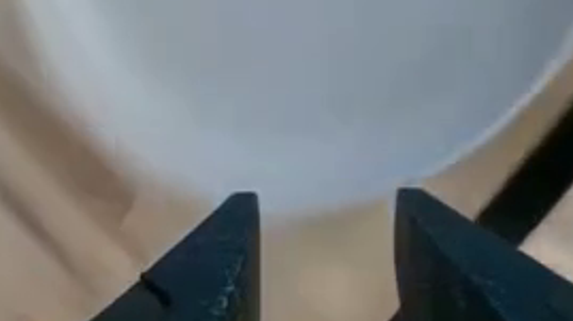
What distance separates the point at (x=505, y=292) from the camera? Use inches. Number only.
2.9
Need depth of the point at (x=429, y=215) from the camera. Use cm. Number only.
9.6
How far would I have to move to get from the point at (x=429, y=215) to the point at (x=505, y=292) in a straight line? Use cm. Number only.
2.3
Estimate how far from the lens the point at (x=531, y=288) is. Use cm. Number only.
7.5
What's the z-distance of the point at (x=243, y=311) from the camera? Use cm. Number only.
8.1
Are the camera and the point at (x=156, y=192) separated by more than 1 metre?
No
